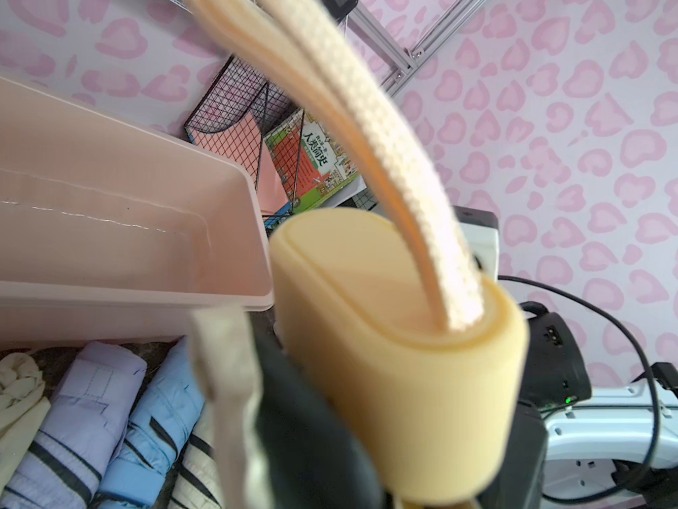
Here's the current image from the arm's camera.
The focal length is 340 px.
**Question:** am i right that point <472, 66> is further from camera than point <101, 374>
True or false?
**Answer:** true

**Question:** Does point <228, 185> sit beyond the 70 cm mark from the camera? True or false?
**Answer:** false

**Question:** Which is nearer to the camera, would you say: point <216, 93> or point <157, 443>?
**Answer:** point <157, 443>

**Question:** how far apart point <659, 120> and point <472, 66>
**Answer:** 39.2 cm

**Question:** What's the range from the camera to point <659, 120>?
**Answer:** 59.9 cm

